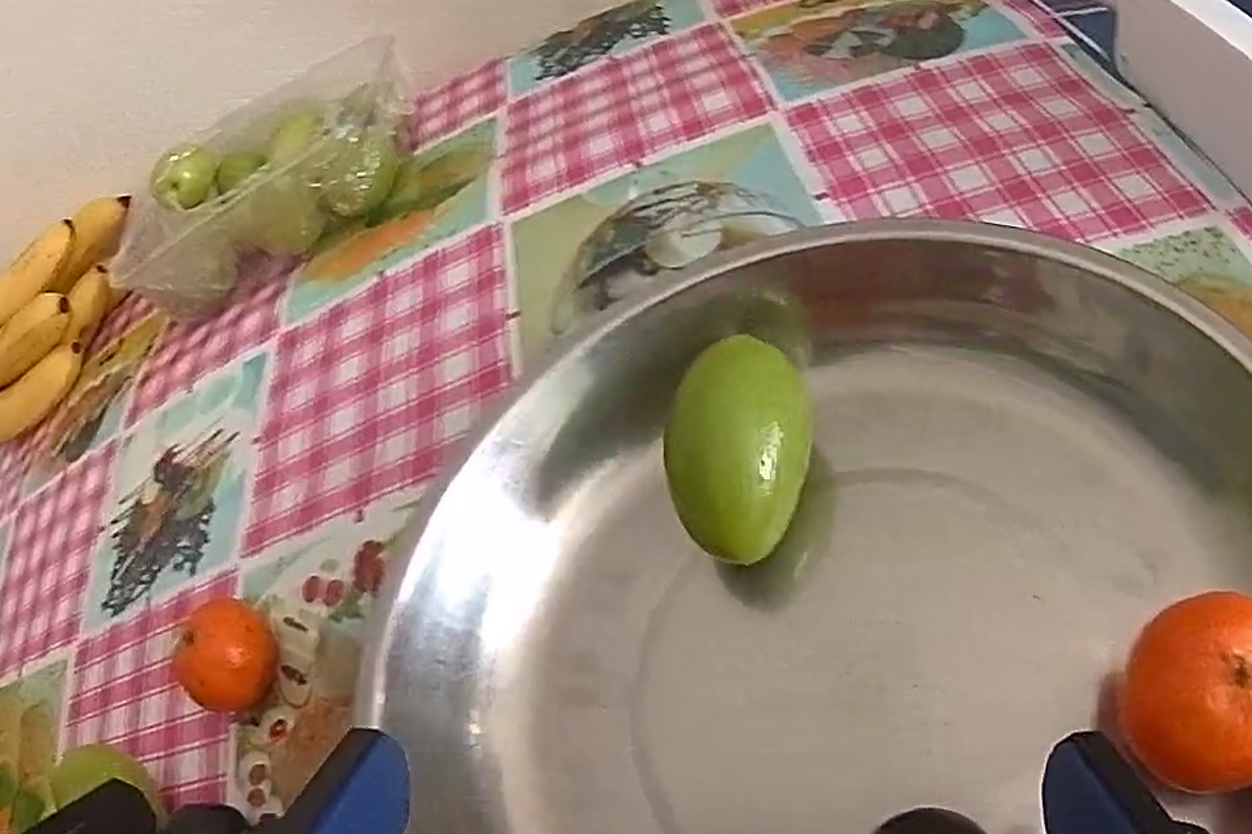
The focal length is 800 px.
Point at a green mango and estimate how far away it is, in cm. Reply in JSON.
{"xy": [741, 403], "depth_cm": 18.6}
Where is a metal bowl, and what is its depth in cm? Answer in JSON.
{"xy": [641, 735], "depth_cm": 18.6}
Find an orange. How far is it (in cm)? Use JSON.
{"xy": [1215, 693], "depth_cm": 12.2}
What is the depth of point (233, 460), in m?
0.294
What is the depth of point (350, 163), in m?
0.323
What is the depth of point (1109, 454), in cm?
18.2
